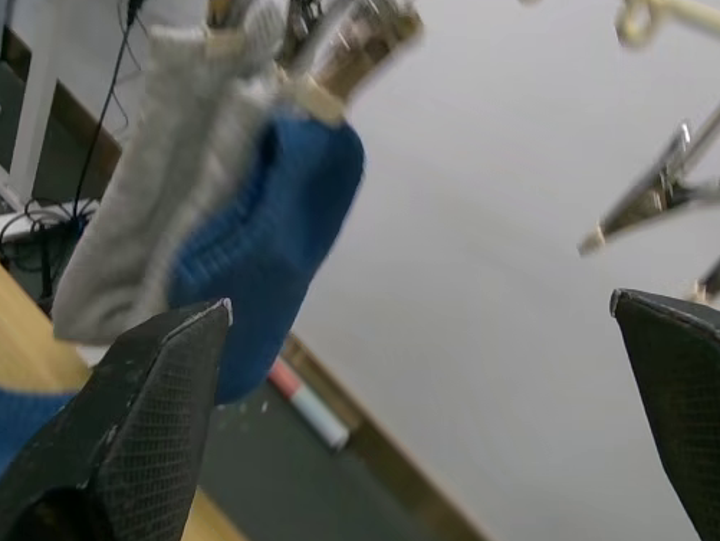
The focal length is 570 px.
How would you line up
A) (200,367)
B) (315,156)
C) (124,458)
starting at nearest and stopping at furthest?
(124,458) → (200,367) → (315,156)

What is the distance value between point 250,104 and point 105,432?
0.589 ft

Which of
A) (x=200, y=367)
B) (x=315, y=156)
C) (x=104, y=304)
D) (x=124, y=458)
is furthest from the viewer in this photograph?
(x=104, y=304)

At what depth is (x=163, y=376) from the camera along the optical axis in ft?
0.246

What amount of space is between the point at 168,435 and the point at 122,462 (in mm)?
13

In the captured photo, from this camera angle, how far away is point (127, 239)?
0.893ft

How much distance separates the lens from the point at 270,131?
0.724 feet

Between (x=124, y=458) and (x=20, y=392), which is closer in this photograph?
(x=124, y=458)

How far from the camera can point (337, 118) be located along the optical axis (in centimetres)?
22.0

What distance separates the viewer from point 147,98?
23.9 centimetres

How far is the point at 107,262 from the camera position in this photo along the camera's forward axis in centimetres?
27.9

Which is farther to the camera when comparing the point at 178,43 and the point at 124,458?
the point at 178,43

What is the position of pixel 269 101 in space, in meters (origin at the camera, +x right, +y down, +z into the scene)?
(-0.036, -0.067, 0.221)

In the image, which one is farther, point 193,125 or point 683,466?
point 193,125

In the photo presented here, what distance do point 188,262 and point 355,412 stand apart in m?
1.018

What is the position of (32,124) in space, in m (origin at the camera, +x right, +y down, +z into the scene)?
(-0.646, -0.288, 1.097)

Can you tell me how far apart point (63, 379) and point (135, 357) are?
0.248 meters

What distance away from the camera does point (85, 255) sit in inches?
11.03

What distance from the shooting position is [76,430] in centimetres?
6.4

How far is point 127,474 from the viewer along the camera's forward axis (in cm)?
6.4

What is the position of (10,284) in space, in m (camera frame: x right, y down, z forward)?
(-0.193, 0.007, 0.312)

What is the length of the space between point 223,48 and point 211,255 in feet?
0.283
